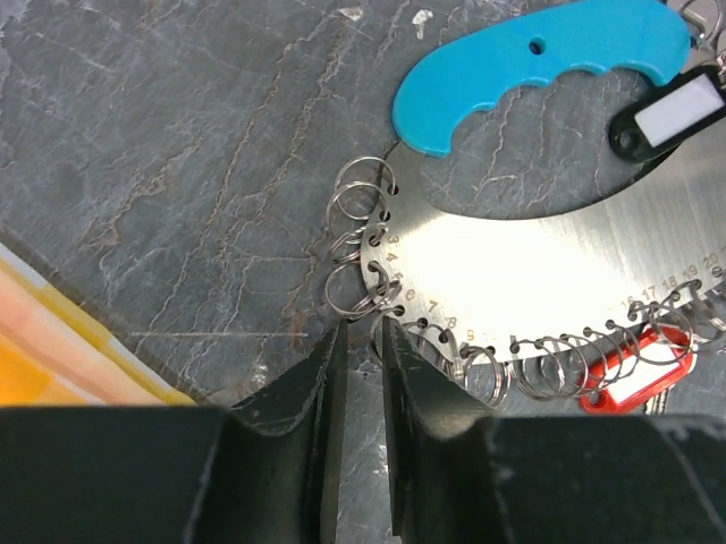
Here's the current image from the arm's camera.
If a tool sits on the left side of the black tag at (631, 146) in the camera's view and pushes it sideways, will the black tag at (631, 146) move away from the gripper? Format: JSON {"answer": "yes"}
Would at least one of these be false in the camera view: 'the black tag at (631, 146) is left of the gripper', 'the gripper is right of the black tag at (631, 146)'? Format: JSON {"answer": "yes"}
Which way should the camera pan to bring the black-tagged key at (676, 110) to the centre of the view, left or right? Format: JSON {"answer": "right"}
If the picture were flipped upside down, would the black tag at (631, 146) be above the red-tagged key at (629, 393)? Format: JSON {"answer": "no"}
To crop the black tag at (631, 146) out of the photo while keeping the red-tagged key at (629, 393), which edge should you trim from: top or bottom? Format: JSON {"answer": "top"}
